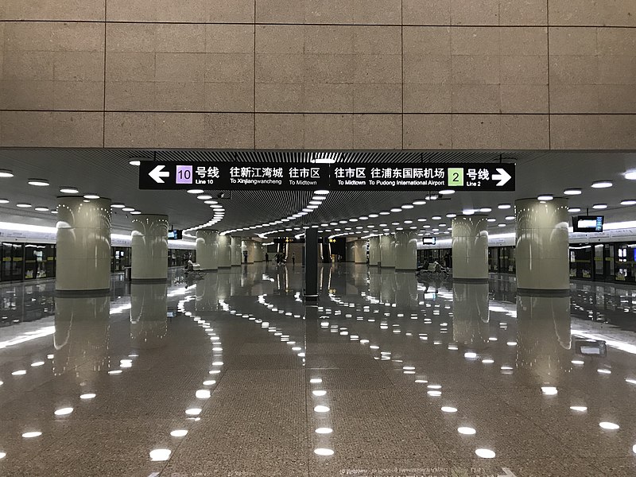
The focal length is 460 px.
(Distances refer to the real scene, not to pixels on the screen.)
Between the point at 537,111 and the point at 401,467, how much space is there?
26.8 feet

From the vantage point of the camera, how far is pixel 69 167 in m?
13.4

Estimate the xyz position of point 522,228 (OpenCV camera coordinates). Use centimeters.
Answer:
(959, -47, 2147)

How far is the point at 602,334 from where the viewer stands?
35.4ft

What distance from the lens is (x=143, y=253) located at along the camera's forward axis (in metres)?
30.5

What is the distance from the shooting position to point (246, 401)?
5.72 metres

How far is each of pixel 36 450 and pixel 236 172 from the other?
6368 millimetres

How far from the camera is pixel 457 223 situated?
31516 millimetres

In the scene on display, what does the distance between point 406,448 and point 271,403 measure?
6.32 ft

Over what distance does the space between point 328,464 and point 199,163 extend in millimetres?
7059

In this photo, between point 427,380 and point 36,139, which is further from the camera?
point 36,139

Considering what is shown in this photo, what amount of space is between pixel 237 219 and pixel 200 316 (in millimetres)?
22913

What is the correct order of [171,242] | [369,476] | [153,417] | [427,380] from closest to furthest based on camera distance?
[369,476]
[153,417]
[427,380]
[171,242]

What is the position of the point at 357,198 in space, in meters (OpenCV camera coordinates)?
(1.98, -2.02, 23.05)

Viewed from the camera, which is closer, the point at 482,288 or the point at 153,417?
the point at 153,417

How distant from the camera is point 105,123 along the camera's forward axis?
9.27 m

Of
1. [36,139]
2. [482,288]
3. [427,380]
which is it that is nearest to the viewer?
[427,380]

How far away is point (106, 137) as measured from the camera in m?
9.27

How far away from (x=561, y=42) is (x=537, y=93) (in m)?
1.19

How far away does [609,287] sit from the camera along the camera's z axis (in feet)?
93.2

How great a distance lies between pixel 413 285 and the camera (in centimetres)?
2828

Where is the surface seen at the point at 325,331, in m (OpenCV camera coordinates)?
(0.18, 2.23, 10.95)

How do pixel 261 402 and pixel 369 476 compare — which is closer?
pixel 369 476
